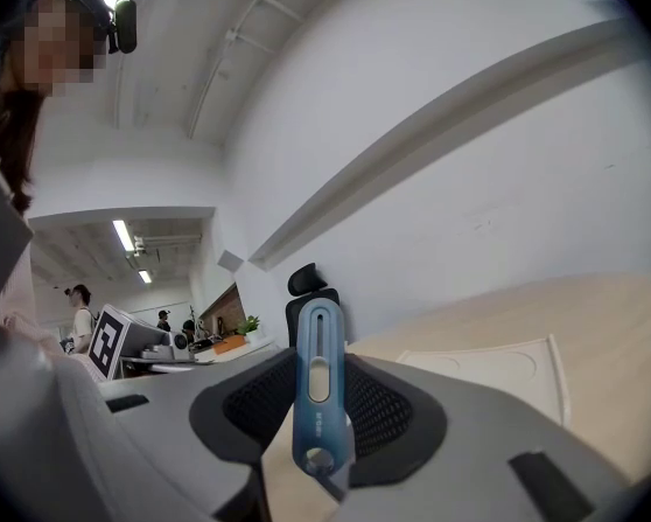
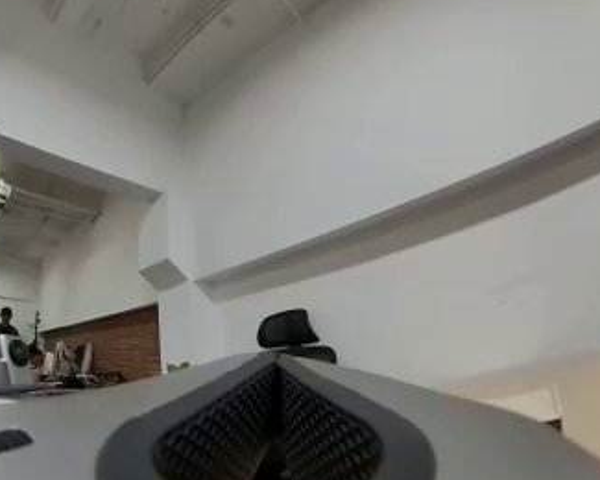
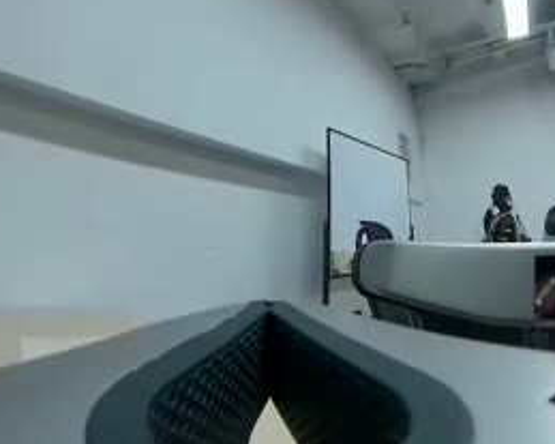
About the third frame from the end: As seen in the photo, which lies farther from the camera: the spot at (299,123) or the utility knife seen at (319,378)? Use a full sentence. Of the two, the spot at (299,123) and the utility knife seen at (319,378), the farther is the spot at (299,123).
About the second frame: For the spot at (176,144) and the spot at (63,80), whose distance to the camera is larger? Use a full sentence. Of the spot at (176,144) and the spot at (63,80), the one sitting further away is the spot at (176,144).
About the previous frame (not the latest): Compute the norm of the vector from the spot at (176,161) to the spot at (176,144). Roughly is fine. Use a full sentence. Between the spot at (176,161) and the spot at (176,144), the distance is 167 millimetres.
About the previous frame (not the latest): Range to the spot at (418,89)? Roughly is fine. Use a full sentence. Along the camera's viewing axis, the spot at (418,89) is 1167 millimetres out.
